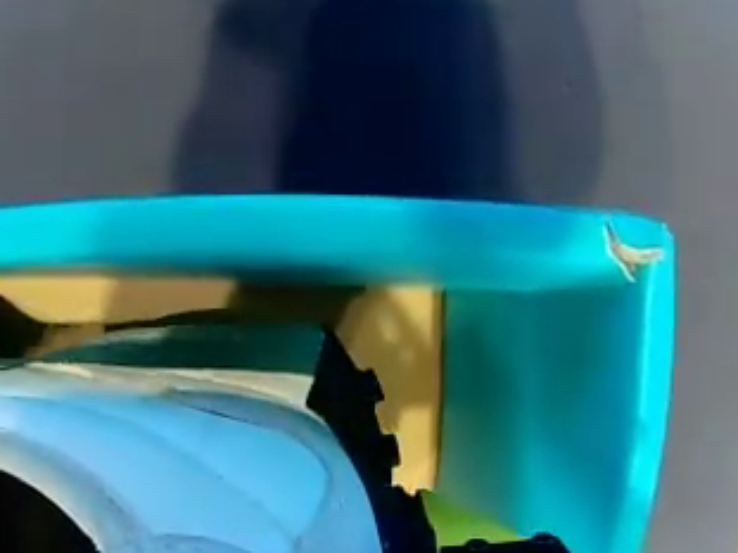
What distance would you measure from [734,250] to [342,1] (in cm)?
24.5

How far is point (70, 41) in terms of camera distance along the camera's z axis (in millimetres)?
193

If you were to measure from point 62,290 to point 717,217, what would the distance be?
1.083 feet

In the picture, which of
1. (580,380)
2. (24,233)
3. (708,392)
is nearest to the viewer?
(24,233)

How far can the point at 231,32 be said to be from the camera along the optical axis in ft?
0.659

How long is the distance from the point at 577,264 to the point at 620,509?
45 mm

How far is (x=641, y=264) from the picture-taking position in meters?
0.072

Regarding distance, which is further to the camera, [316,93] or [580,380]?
[316,93]

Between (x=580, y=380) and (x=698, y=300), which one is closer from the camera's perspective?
(x=580, y=380)

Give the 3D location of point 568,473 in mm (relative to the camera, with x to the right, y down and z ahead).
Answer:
(43, 42, 96)

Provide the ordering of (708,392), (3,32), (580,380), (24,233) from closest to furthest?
(24,233), (580,380), (3,32), (708,392)

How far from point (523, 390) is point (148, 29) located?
216mm

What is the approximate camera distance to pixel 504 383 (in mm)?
139

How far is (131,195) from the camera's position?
0.200m

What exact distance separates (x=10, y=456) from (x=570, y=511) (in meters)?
0.108

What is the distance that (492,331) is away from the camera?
15.2 centimetres

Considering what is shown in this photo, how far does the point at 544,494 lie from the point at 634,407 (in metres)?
0.044

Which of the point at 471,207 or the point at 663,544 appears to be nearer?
the point at 471,207

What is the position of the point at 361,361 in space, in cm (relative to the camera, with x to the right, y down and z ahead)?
(-0.3, 3.5, 20.5)

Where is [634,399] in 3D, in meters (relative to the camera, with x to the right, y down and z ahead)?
(0.045, 0.020, 0.074)

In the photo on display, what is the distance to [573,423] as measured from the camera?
3.74 inches

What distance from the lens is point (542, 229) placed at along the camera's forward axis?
0.236 feet

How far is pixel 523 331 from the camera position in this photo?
0.126 m
